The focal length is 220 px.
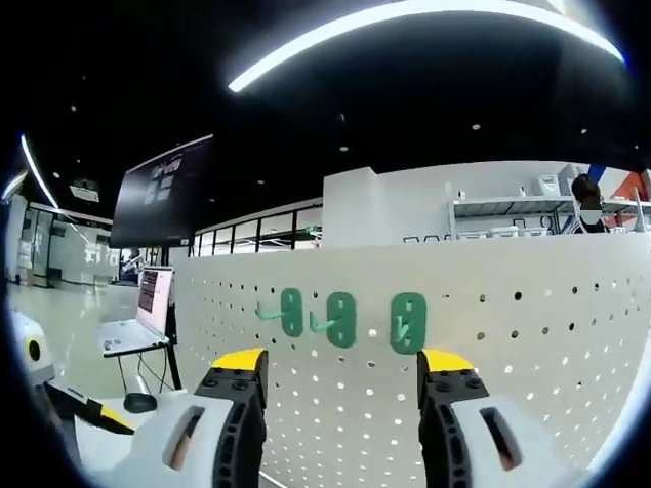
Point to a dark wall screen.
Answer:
(162,194)

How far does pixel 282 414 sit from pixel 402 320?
176 millimetres

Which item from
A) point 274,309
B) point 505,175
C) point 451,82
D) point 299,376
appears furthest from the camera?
point 505,175

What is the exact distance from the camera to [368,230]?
2.677 m

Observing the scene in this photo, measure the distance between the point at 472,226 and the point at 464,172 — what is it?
702 millimetres

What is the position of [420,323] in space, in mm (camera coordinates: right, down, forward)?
(64, 54, 129)

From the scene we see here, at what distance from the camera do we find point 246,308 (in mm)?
224

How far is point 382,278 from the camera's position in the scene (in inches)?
5.86

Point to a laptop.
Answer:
(136,328)

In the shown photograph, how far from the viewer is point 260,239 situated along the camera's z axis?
175.85 inches

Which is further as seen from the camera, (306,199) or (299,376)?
(306,199)

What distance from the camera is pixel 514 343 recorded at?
0.090m

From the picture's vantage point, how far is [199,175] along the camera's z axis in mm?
541

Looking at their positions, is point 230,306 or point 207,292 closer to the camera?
point 230,306

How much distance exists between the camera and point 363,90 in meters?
1.804

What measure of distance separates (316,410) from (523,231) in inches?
86.09

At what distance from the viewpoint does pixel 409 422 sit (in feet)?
0.379

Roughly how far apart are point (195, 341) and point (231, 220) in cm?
508.2

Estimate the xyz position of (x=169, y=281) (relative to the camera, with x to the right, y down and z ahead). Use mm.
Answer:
(-523, 119, 580)
